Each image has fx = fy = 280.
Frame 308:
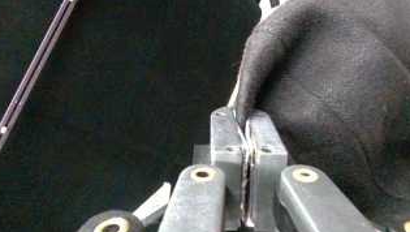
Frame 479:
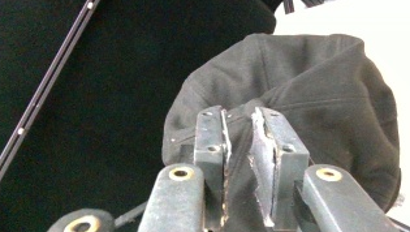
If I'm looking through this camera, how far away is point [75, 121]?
Estimated at 1.15m.
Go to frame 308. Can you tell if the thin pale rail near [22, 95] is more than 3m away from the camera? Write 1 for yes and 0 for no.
0
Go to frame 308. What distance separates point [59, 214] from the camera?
1.20m.
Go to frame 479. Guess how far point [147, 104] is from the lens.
Somewhere near 1.27m.
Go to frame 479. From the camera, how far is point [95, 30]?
Somewhere near 1.12m.
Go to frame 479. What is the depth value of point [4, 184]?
It's 1.08m away.
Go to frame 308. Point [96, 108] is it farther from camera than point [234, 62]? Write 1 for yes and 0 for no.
0
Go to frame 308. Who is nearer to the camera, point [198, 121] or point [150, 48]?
Point [150, 48], it seems.
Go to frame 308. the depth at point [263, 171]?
Looks like 0.08m.
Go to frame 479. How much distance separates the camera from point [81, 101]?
1.14m.
